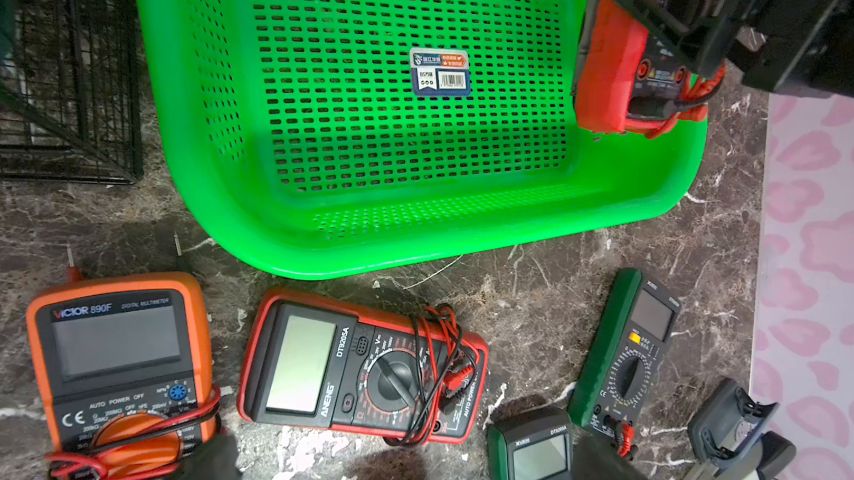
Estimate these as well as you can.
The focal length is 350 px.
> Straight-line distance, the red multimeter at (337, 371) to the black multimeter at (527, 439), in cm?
19.7 cm
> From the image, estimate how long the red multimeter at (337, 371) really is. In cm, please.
18.4 cm
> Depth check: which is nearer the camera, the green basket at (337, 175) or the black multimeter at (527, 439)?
The green basket
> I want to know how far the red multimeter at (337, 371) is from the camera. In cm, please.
25.3 cm
